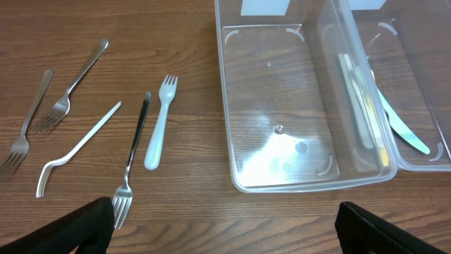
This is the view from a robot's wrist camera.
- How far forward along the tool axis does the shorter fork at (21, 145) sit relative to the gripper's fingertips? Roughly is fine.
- 21 cm
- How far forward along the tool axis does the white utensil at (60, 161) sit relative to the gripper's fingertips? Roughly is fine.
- 20 cm
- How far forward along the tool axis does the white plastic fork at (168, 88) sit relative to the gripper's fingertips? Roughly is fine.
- 28 cm
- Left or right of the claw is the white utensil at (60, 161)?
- Left
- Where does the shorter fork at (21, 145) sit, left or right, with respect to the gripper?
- Left
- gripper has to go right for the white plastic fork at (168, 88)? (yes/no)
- No
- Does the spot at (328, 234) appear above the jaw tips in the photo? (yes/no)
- No
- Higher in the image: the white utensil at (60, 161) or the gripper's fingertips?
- The white utensil at (60, 161)
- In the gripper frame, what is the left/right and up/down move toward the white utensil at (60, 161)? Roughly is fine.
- 24 cm left, 11 cm down
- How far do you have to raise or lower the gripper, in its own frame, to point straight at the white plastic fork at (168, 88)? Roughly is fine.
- 3 cm down
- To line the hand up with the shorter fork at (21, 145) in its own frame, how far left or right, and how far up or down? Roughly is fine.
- 30 cm left, 10 cm down
